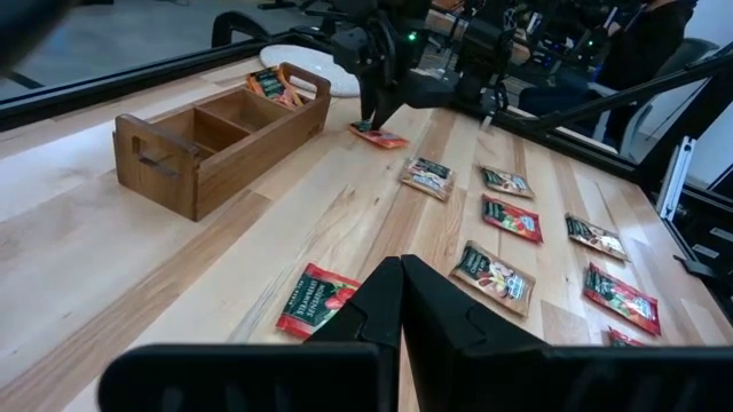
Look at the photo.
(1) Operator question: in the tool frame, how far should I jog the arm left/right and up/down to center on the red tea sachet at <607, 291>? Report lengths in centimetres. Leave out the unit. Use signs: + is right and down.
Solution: (+24.0, +15.7)
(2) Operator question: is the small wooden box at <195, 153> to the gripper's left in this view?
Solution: Yes.
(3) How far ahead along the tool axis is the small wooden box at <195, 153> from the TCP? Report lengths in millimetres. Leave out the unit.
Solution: 167
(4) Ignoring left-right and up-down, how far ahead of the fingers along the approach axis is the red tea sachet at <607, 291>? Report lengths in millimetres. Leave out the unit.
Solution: 239
